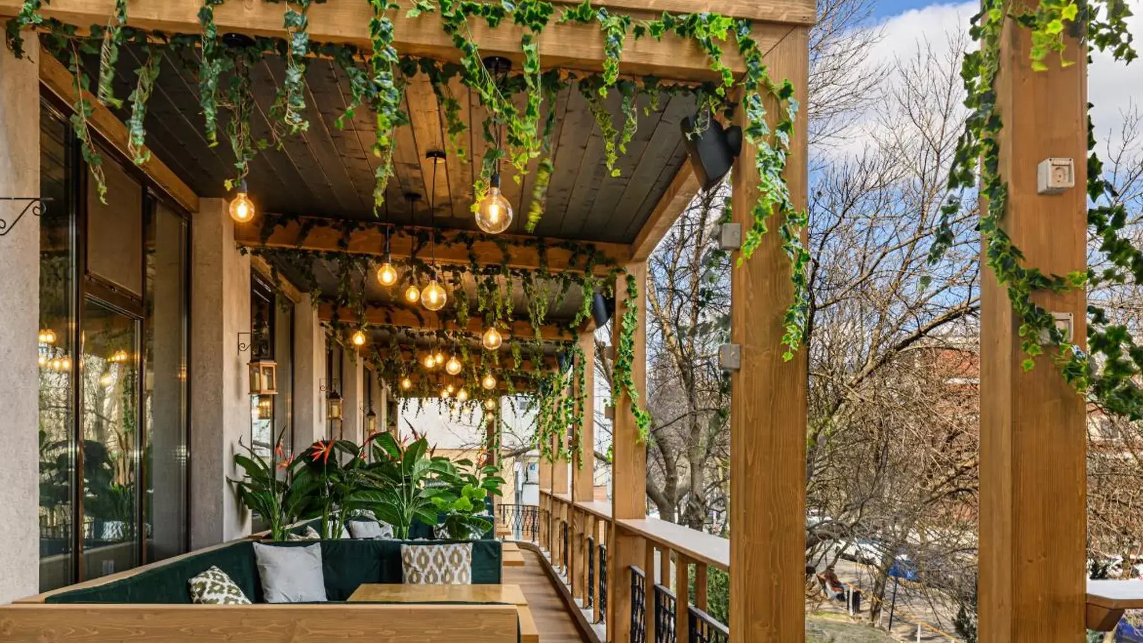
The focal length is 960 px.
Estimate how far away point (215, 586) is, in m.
4.371
